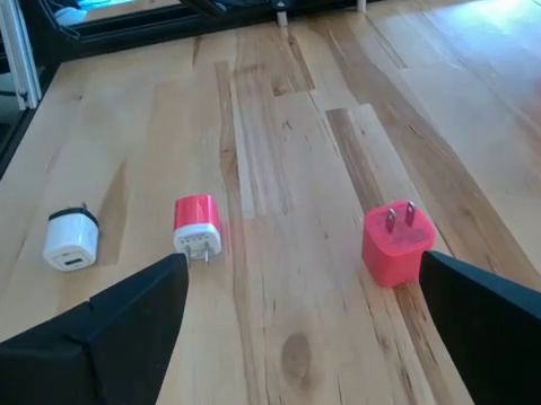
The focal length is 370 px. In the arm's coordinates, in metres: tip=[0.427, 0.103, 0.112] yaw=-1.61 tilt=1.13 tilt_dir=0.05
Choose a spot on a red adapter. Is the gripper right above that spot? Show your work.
Red adapter: at (195, 226)
Where the gripper would land: (338, 388)
Gap right in the image ≈ -0.080 m
Gap up in the image ≈ 0.091 m
Image right, in the arm's axes = (cos(yaw), sin(yaw)) = (cos(-1.61), sin(-1.61)) = (-0.039, -0.999)
Image up, in the arm's axes = (-sin(yaw), cos(yaw)) = (0.999, -0.039)
Move = gap right · image right + gap up · image up = -0.080 · (-0.039, -0.999) + 0.091 · (0.999, -0.039) = (0.094, 0.076) m
Target = tip + move = (0.427, 0.103) + (0.094, 0.076) = (0.521, 0.179) m
Distance to move = √(0.094² + 0.076²) = 0.121 m
Lined up (within 0.02 m)? 0.121 ≥ 0.02, so no
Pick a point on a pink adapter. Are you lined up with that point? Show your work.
Pink adapter: at (398, 244)
Where the gripper would land: (338, 388)
Gap right in the image ≈ 0.042 m
Gap up in the image ≈ 0.062 m
Image right, in the arm's axes = (cos(yaw), sin(yaw)) = (cos(-1.61), sin(-1.61)) = (-0.039, -0.999)
Image up, in the arm's axes = (-sin(yaw), cos(yaw)) = (0.999, -0.039)
Move = gap right · image right + gap up · image up = 0.042 · (-0.039, -0.999) + 0.062 · (0.999, -0.039) = (0.060, -0.044) m
Target = tip + move = (0.427, 0.103) + (0.060, -0.044) = (0.487, 0.059) m
Distance to move = √(0.060² + (-0.044)²) = 0.074 m
Lined up (within 0.02 m)? 0.074 ≥ 0.02, so no
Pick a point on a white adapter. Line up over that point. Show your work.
White adapter: at (72, 239)
Where the gripper would land: (338, 388)
Gap right in the image ≈ -0.168 m
Gap up in the image ≈ 0.090 m
Image right, in the arm's axes = (cos(yaw), sin(yaw)) = (cos(-1.61), sin(-1.61)) = (-0.039, -0.999)
Image up, in the arm's axes = (-sin(yaw), cos(yaw)) = (0.999, -0.039)
Move = gap right · image right + gap up · image up = -0.168 · (-0.039, -0.999) + 0.090 · (0.999, -0.039) = (0.096, 0.164) m
Target = tip + move = (0.427, 0.103) + (0.096, 0.164) = (0.523, 0.267) m
Distance to move = √(0.096² + 0.164²) = 0.190 m
Lined up to begin with (within 0.02 m)? 0.190 ≥ 0.02, so no
